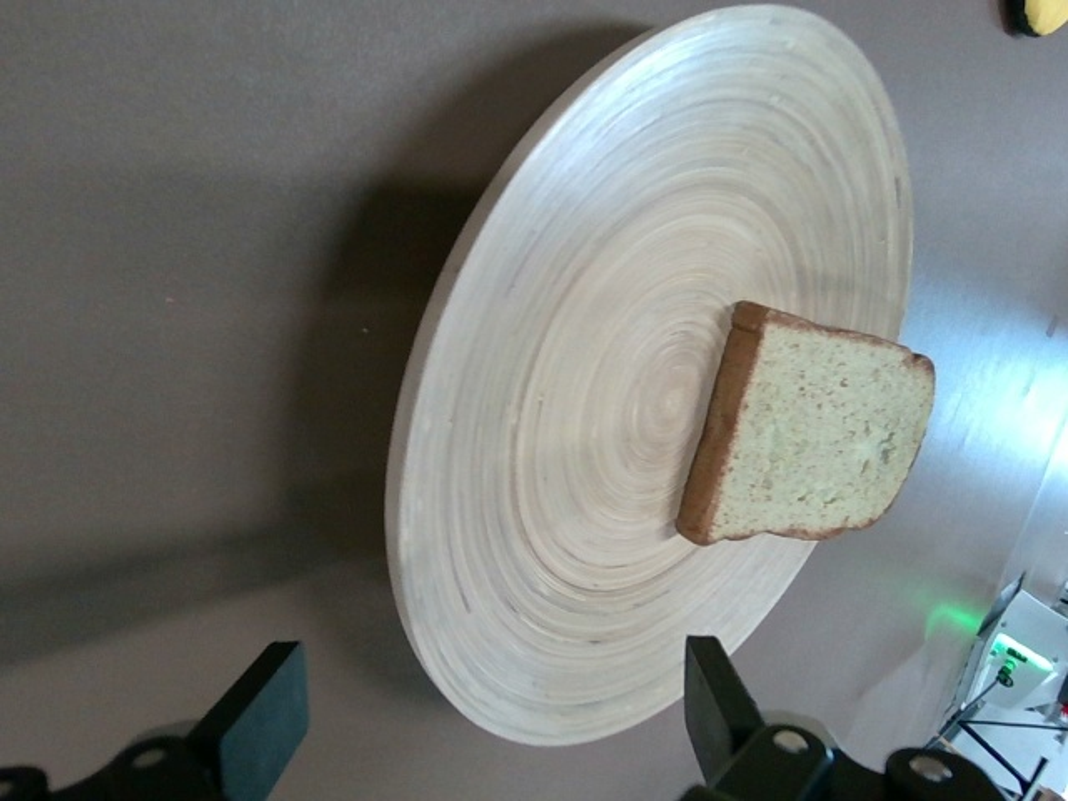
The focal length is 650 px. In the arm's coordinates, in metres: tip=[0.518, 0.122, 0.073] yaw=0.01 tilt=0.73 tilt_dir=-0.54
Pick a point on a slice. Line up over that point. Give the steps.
Slice: pixel (818, 434)
Going straight down, the gripper lands at: (421, 570)
Gap right in the picture ≈ 0.220 m
Gap up in the picture ≈ -0.026 m, ignoring height (the point only appears above the landing spot because of the viewpoint)
Picture right, in the arm's axes = (cos(yaw), sin(yaw)) = (cos(0.01), sin(0.01)) = (1.000, 0.010)
Picture up, in the arm's axes = (-sin(yaw), cos(yaw)) = (-0.010, 1.000)
Move = gap right * picture right + gap up * picture up = 0.220 * (1.000, 0.010) + (-0.026) * (-0.010, 1.000) = (0.220, -0.024) m
Target = tip + move = (0.518, 0.122) + (0.220, -0.024) = (0.738, 0.098) m
Distance to move = sqrt(0.220^2 + (-0.024)^2) = 0.221 m
Lined up before moving (within 0.02 m)? 0.221 >= 0.02, so no
